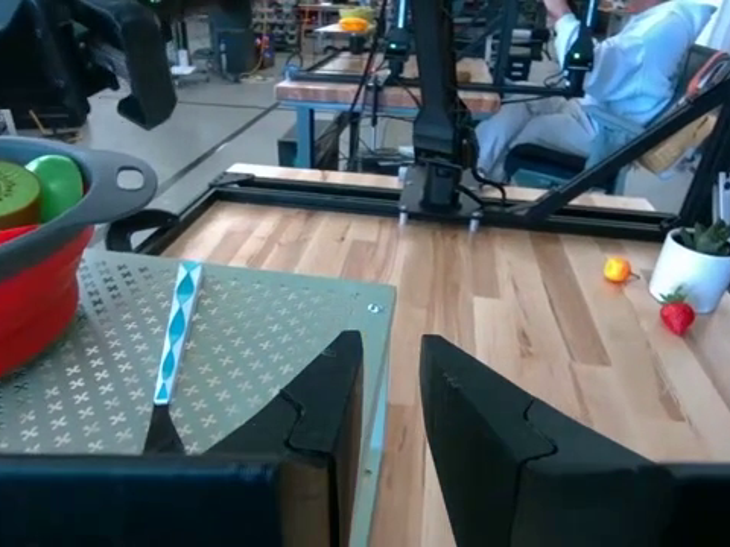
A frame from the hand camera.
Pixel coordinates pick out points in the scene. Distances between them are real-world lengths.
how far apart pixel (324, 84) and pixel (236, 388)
177.4 cm
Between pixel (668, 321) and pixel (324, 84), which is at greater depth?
Pixel (324, 84)
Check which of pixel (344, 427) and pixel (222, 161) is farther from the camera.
Pixel (222, 161)
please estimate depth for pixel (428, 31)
60.7 cm
